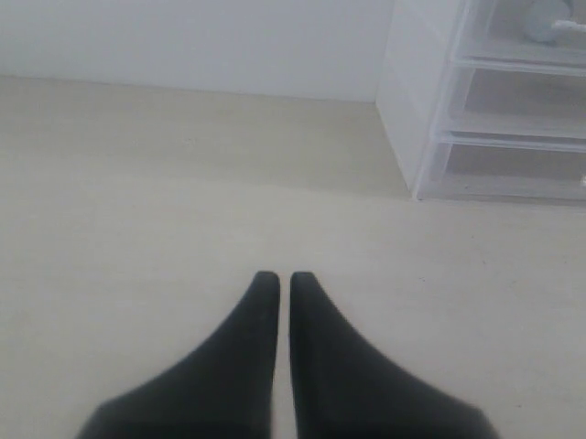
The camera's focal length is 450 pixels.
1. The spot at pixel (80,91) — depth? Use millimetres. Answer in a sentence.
Seen from the camera, the spot at pixel (80,91) lies at a depth of 631 mm.
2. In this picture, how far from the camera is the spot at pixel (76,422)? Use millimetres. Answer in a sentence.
The spot at pixel (76,422) has a depth from the camera of 260 mm.
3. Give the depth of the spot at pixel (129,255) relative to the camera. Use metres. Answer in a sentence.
In this image, the depth of the spot at pixel (129,255) is roughly 0.372 m.
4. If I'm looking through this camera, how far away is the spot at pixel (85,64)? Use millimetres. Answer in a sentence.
Looking through the camera, the spot at pixel (85,64) is about 647 mm away.
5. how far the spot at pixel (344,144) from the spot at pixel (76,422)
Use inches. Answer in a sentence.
The direct distance between the spot at pixel (344,144) and the spot at pixel (76,422) works out to 16.2 in.
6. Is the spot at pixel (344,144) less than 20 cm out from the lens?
No
